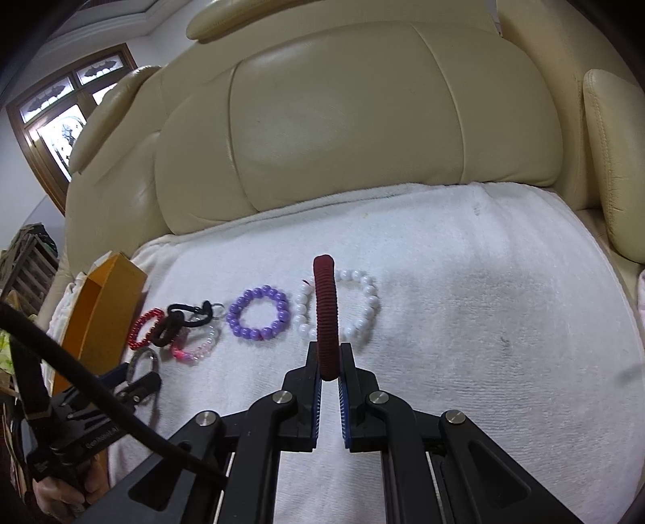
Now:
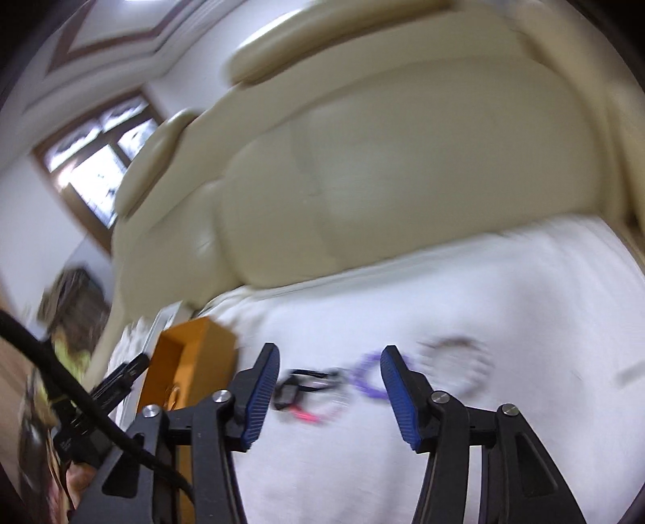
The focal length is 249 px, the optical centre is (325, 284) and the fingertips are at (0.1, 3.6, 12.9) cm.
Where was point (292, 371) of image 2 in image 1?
[172, 306]
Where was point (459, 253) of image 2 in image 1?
[373, 198]
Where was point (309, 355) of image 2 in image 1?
[199, 293]
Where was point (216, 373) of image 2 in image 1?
[122, 317]
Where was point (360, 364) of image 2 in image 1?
[239, 301]
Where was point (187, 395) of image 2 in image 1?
[87, 338]
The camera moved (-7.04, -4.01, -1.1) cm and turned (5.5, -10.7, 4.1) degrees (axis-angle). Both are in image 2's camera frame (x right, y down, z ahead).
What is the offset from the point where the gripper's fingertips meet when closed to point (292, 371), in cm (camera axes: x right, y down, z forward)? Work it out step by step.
Match in image 1: (172, 306)
Lens distortion: too large to triangulate
Depth by eye ≈ 27.1 cm
Right of the camera ≈ -3.8 cm
Down from the camera ≈ 10.0 cm
From the fingertips = (right, down, depth) - fingertips = (-3.8, 10.0, 27.1) - (0.1, 3.6, 12.9) = (-3.9, 6.4, 14.2) cm
Between the fingers? no
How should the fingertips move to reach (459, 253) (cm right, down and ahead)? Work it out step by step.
Match in image 1: (373, 198)
Lens distortion: too large to triangulate
Depth by eye ≈ 27.5 cm
Right of the camera ≈ 16.6 cm
Down from the camera ≈ -3.9 cm
From the fingertips = (right, down, depth) - fingertips = (16.6, -3.9, 27.5) - (0.1, 3.6, 12.9) = (16.5, -7.5, 14.6) cm
Between the fingers? no
